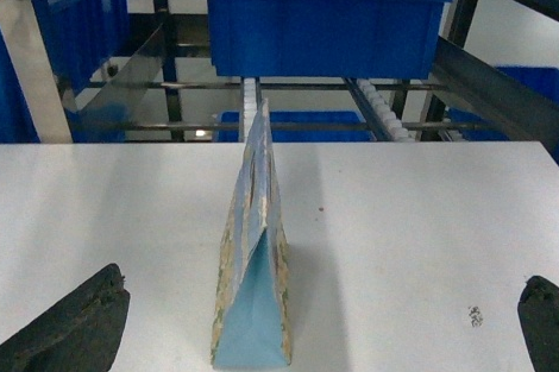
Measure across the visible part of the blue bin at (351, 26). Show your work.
Real size ≈ 43.5 cm
Edge pixels: (209, 24), (438, 28)
Size in the image = √((438 − 209)² + (28 − 24)²) = 229 px
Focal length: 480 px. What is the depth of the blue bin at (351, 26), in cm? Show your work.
Depth = focal length × real size ÷ size in the image = 480 × 43.5 ÷ 229 = 91.2 cm
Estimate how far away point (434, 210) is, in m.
0.470
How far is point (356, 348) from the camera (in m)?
0.350
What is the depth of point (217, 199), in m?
0.473
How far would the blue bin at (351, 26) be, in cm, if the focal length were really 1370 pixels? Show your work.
Depth = focal length × real size ÷ size in the image = 1370 × 43.5 ÷ 229 = 260.2 cm
